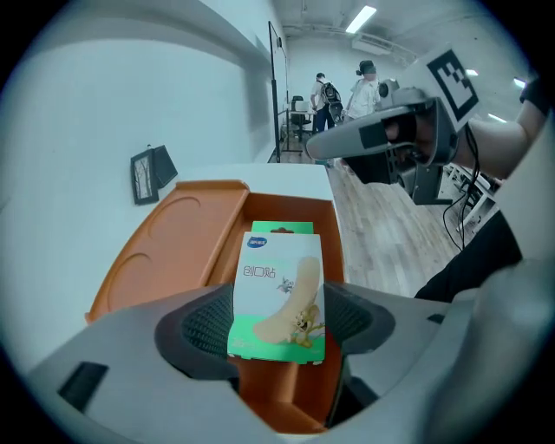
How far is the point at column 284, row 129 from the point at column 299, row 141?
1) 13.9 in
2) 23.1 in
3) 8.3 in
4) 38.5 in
2
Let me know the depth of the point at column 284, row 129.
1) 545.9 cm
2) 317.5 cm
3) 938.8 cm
2
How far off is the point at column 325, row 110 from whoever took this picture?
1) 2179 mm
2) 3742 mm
1
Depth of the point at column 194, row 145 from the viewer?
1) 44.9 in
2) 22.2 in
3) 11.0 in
2
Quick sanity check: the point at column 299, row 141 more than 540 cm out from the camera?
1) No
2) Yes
1
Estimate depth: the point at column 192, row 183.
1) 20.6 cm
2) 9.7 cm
1
